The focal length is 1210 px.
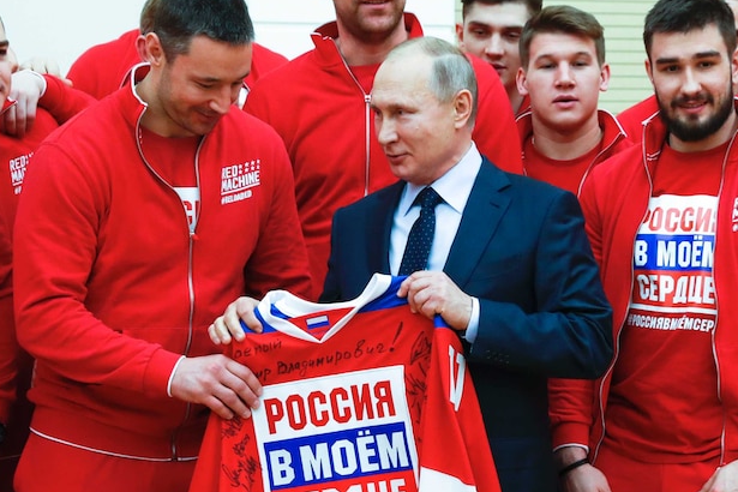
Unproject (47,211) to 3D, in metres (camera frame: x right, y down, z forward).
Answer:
(-0.91, -0.10, 3.39)

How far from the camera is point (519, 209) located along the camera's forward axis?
11.0ft

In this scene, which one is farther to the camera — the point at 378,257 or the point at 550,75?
the point at 550,75

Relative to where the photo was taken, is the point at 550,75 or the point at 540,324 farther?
the point at 550,75

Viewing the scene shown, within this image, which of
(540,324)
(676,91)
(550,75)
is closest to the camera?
(540,324)

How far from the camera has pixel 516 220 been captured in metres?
3.32

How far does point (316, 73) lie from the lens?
13.9 feet

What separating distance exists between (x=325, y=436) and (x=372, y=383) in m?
0.19

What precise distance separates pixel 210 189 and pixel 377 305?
2.24 feet

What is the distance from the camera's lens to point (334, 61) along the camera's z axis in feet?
13.9

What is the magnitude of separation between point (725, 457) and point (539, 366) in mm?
779

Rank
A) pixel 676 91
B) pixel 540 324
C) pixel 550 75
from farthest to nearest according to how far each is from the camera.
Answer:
pixel 550 75, pixel 676 91, pixel 540 324

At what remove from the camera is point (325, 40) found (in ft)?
13.9

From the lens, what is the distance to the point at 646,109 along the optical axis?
16.6ft

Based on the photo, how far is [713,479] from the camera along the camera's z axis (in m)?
3.53

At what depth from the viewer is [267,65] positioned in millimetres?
5035

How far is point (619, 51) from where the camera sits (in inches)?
360

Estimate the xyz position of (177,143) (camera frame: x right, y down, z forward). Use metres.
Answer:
(-0.57, -0.30, 3.57)

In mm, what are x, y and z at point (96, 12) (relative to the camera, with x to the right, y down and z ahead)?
(-1581, -1355, 6977)

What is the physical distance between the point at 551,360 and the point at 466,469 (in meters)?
0.36

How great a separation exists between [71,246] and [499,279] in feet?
3.94

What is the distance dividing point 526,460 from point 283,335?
0.74 m
